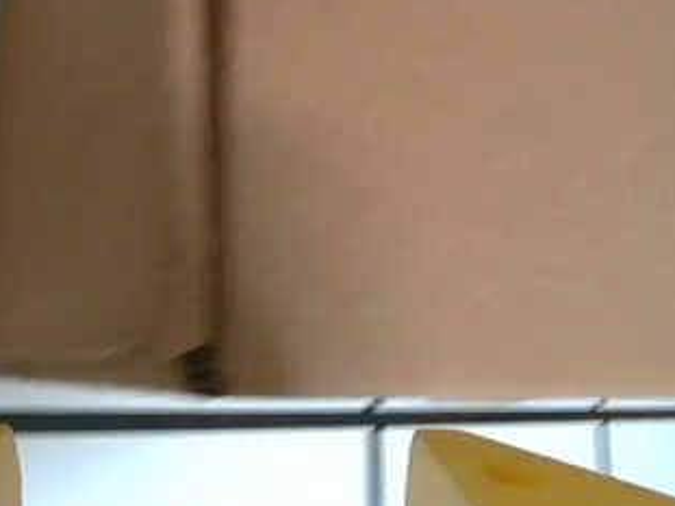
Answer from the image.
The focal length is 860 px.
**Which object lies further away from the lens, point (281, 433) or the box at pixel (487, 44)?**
Point (281, 433)

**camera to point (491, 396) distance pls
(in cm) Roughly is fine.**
Approximately 14 centimeters

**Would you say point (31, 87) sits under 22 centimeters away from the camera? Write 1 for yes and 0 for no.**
1

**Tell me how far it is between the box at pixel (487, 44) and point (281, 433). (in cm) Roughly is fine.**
Approximately 8 centimeters

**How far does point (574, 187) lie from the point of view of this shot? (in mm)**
Approximately 161 millimeters

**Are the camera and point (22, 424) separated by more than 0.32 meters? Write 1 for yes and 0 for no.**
0

